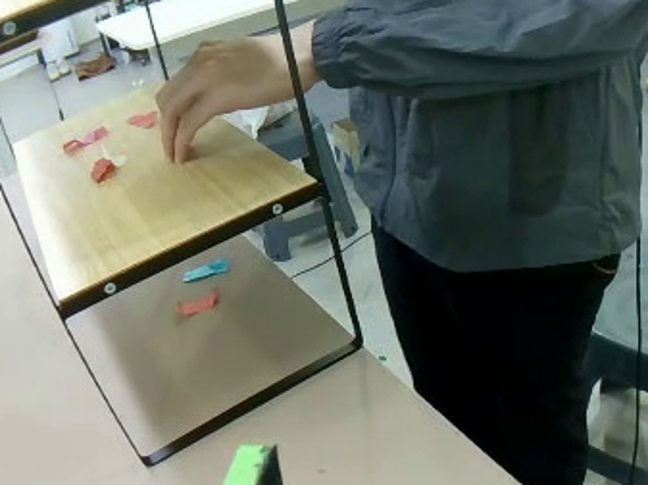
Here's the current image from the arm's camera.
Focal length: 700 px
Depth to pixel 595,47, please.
0.458 metres.

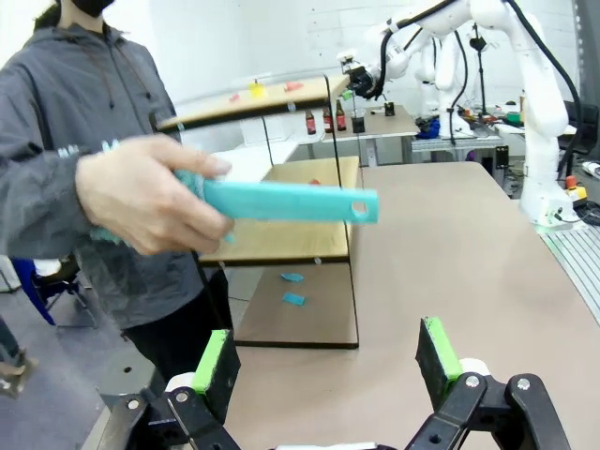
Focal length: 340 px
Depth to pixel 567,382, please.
0.319 metres.

